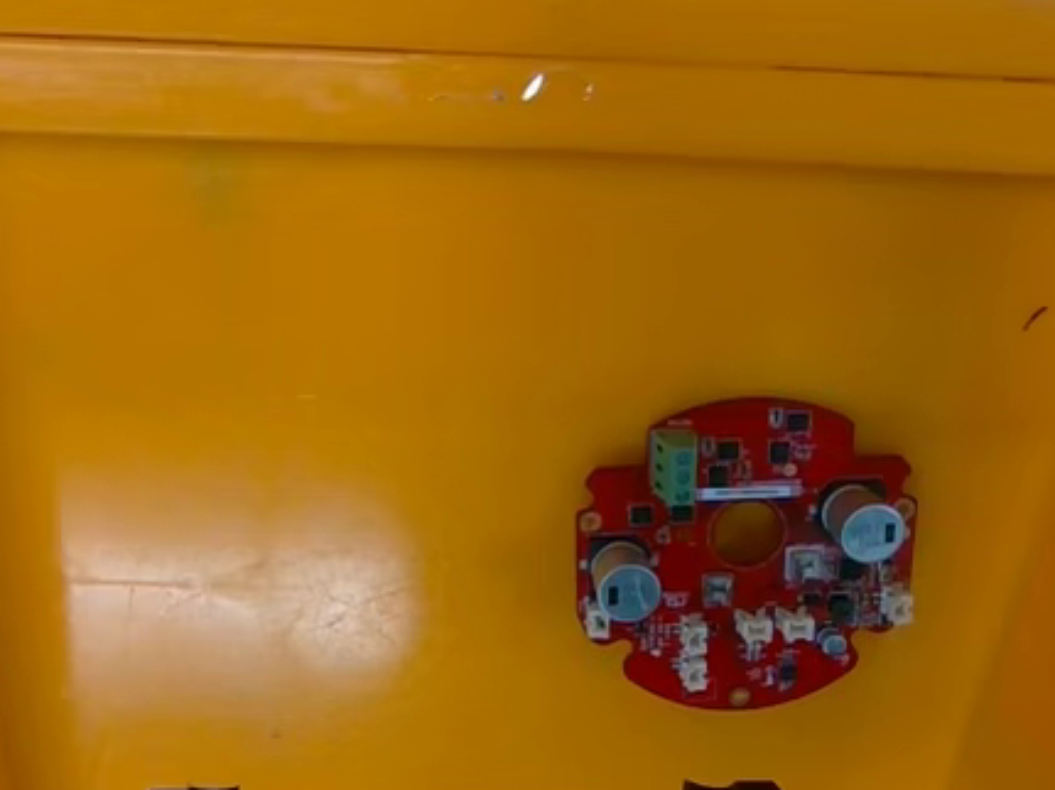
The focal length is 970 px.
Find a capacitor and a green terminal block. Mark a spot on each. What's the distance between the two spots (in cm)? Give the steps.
Capacitor: pixel (626, 585), depth ≈ 24.2 cm
Green terminal block: pixel (671, 460), depth ≈ 24.3 cm
Difference in the image plane ≈ 3.3 cm
Depth difference = 24.3 − 24.2 = 0.1 cm
Straight-line distance = √(difference in the image plane² + depth difference²) = √(3.3² + 0.1²) = 3.3 cm
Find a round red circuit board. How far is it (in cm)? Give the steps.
Pixel: (751, 550)
Edges: (577, 554), (911, 554)
Size in the image = 911 − 577 = 334 px
True size ≈ 9.0 cm
Distance = focal length × true size ÷ size in the image = 970 × 9.0 ÷ 334 = 26.1 cm
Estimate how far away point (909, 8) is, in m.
0.151
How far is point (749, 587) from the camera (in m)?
0.261
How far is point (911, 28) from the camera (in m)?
0.152
